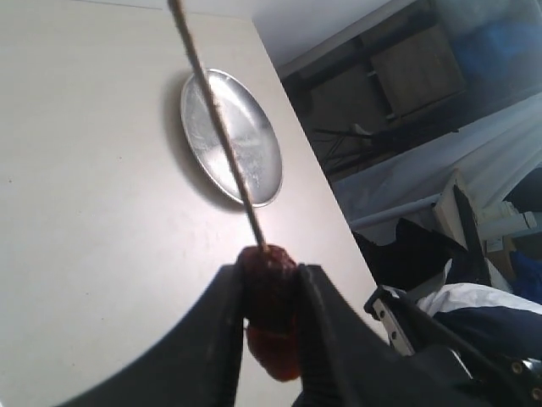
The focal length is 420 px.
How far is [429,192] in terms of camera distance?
2.043 metres

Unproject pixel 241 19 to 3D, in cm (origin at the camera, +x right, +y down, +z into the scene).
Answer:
(-4.9, -29.2, 74.4)

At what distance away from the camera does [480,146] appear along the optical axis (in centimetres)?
197.4

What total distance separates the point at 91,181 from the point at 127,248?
0.069 meters

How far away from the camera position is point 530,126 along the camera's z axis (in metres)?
1.879

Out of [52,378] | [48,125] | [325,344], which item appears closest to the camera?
[325,344]

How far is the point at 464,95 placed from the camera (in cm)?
310.0

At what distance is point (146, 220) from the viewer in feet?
1.363

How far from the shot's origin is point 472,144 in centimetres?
198.8

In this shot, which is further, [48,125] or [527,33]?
[527,33]

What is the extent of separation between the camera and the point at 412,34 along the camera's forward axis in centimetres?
211.2

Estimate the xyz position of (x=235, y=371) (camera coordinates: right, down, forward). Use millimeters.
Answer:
(-9, 49, 111)

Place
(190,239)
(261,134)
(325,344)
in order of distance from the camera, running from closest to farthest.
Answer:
(325,344) → (190,239) → (261,134)

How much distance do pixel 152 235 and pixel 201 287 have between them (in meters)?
0.077

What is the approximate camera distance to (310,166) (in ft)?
2.467

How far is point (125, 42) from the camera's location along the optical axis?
484mm

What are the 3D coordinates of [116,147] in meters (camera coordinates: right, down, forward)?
(-0.153, -0.037, 0.418)

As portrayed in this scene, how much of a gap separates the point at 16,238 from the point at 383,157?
7.452 ft

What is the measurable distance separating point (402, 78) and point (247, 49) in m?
2.852

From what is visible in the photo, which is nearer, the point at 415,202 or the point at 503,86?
the point at 415,202

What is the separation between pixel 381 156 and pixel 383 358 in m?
2.443

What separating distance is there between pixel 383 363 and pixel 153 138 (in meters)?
0.428

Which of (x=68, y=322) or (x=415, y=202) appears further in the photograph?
(x=415, y=202)
